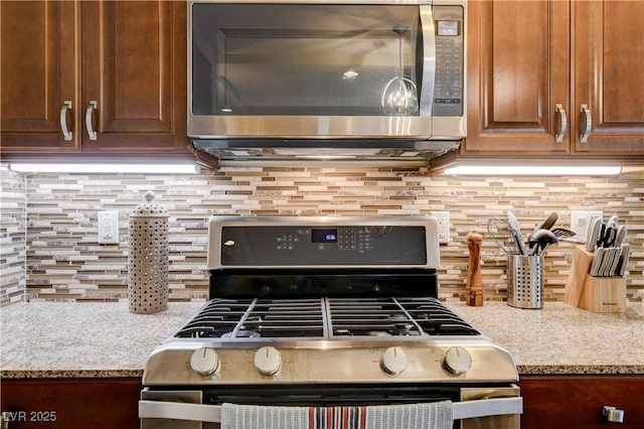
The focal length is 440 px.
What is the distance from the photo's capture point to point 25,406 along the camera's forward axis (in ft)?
3.21

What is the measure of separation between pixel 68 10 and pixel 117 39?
0.16 metres

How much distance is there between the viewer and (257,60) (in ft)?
4.04

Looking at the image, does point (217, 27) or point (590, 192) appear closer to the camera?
point (217, 27)

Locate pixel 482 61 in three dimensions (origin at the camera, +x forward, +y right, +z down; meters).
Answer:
(1.29, 0.47, -0.45)

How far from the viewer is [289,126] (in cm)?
123

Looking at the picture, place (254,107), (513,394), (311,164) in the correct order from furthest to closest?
(311,164) → (254,107) → (513,394)

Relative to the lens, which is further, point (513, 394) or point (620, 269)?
point (620, 269)

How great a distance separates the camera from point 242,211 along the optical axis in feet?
5.24

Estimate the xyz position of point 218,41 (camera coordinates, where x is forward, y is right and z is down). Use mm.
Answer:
(1230, -286, -479)

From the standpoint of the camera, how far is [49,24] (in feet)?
4.17

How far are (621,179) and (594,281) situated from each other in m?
0.45

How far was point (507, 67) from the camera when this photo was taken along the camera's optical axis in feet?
4.23

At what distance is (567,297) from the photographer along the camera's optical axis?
5.08 ft

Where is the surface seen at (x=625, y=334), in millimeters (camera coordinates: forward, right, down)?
(1195, 818, 324)

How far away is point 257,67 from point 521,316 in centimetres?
110

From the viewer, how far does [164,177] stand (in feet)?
5.20

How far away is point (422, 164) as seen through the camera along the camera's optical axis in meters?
1.61

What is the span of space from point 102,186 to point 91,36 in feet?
1.75

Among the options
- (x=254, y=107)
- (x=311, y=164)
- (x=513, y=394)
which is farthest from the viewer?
(x=311, y=164)

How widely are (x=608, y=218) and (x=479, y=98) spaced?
0.76 metres

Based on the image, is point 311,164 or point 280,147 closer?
point 280,147

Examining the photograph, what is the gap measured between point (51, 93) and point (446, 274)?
1.40m
